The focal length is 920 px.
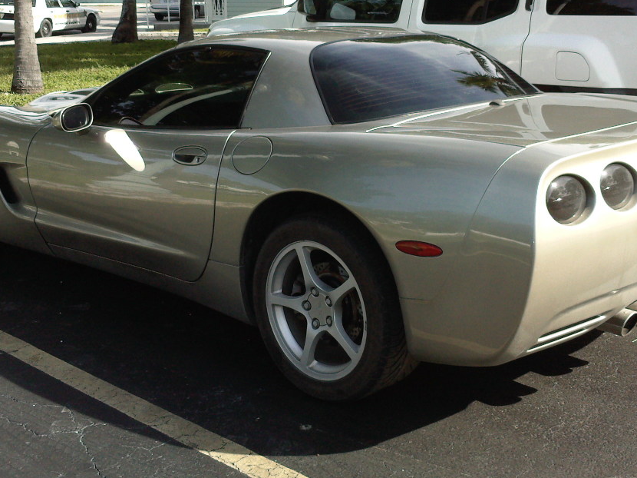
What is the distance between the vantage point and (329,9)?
26.8 feet

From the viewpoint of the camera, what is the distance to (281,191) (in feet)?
12.0

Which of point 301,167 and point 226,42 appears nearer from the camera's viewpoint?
point 301,167

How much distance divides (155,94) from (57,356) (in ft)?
4.44

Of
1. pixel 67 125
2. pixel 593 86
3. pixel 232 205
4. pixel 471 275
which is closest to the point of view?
pixel 471 275

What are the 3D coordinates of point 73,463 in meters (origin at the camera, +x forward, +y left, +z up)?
(3.30, 0.86, -0.79)

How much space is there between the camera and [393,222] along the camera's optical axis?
3.27 meters

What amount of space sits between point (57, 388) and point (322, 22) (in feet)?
16.9

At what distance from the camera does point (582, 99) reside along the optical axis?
14.3ft

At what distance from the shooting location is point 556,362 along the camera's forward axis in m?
4.06

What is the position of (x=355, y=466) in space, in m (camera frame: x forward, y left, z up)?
(3.26, -0.13, -0.79)

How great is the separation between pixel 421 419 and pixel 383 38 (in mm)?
1959

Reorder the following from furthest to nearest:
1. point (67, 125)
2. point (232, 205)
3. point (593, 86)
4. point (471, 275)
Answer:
point (593, 86), point (67, 125), point (232, 205), point (471, 275)

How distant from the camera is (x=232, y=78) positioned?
14.0 feet

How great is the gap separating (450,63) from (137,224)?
5.61ft

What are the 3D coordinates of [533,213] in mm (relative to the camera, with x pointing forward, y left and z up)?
(3005, -705, 84)

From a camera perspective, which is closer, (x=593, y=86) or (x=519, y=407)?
(x=519, y=407)

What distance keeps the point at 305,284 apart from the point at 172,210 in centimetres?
82

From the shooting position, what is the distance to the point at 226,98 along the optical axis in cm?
422

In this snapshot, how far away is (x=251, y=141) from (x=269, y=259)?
0.53m

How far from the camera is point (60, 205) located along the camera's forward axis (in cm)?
474

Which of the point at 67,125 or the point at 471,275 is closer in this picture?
the point at 471,275

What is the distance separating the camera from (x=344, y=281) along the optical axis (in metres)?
3.60
